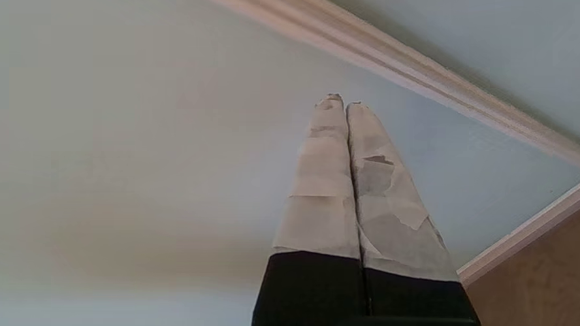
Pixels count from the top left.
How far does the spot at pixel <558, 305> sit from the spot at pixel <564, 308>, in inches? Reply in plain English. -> The distance from the spot at pixel <564, 308> to the spot at pixel <558, 305> is 0.4 in.
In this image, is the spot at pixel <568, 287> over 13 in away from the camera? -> yes
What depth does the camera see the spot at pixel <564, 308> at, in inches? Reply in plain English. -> The spot at pixel <564, 308> is at a depth of 27.6 in.
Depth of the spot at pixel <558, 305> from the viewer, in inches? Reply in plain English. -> The spot at pixel <558, 305> has a depth from the camera of 27.9 in.
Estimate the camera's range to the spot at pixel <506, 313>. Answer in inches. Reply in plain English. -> The spot at pixel <506, 313> is at a depth of 30.1 in.
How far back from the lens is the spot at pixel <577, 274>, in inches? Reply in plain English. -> The image puts the spot at pixel <577, 274> at a depth of 27.4 in.
